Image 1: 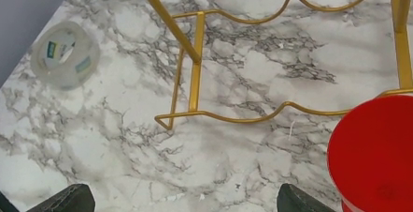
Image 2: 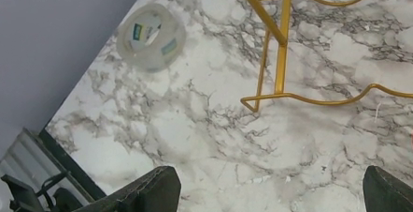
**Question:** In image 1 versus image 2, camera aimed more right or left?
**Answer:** Right.

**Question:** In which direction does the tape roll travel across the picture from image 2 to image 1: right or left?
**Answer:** Left.

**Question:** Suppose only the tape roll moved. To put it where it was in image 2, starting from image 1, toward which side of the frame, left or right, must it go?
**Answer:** Right.

